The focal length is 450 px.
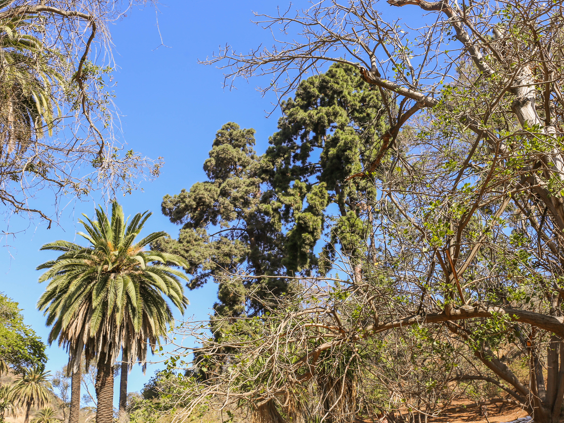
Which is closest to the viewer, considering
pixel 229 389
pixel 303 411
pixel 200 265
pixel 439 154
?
pixel 229 389

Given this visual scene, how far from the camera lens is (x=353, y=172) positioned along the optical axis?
18.9m

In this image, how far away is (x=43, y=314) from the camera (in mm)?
19492

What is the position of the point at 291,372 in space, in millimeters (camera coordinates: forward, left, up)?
(5181, -115, -1865)

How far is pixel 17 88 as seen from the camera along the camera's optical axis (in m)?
5.44

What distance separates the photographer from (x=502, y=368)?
9.52 meters

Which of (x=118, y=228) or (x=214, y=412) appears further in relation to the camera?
(x=118, y=228)

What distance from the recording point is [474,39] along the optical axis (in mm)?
6376

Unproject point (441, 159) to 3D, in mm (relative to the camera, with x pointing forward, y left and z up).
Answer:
(7707, -2772, 906)

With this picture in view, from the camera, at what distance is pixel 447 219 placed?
16.4 feet

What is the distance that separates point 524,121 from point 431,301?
2.56 meters

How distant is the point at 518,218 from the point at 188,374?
5851mm

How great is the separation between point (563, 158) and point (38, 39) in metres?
5.98

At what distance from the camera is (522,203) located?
7.20m

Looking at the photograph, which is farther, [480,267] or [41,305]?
[41,305]

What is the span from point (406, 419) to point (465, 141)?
31.3ft

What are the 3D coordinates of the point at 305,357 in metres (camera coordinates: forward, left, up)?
(5.80, -0.30, -1.90)

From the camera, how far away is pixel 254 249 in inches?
1070

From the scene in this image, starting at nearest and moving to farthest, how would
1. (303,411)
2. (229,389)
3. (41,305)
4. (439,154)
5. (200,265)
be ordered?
(229,389), (303,411), (439,154), (41,305), (200,265)

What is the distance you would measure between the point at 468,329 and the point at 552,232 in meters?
2.25

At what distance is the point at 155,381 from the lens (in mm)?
5819

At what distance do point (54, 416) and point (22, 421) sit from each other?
24376 mm

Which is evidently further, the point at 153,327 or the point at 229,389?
the point at 153,327
